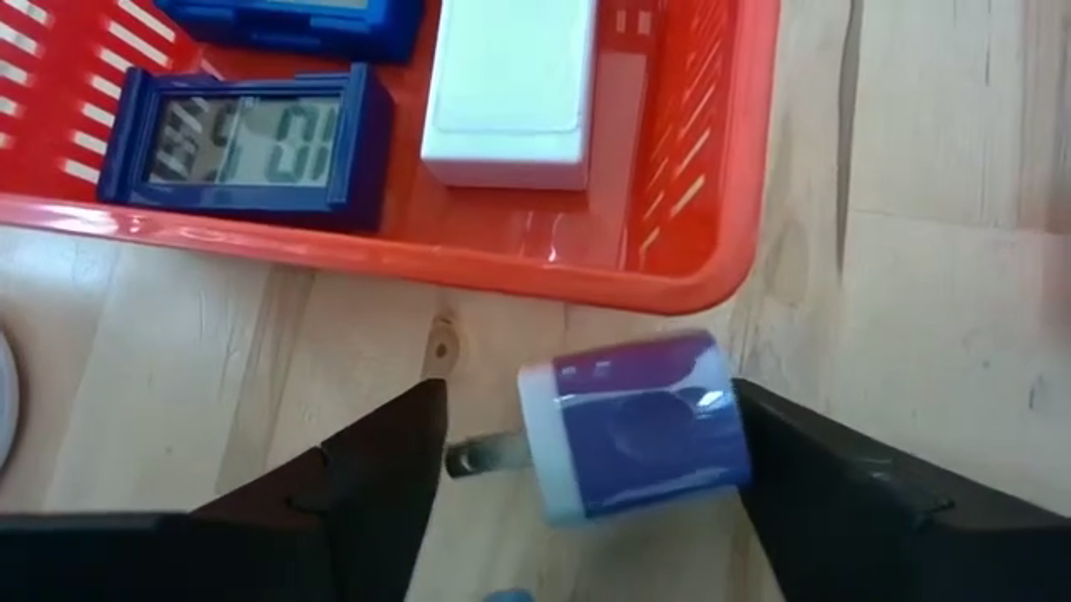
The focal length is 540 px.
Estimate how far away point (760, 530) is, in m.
0.093
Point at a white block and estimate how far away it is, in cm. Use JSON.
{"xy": [512, 84], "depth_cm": 11.2}
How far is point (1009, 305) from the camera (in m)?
0.109
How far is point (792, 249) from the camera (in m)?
0.117
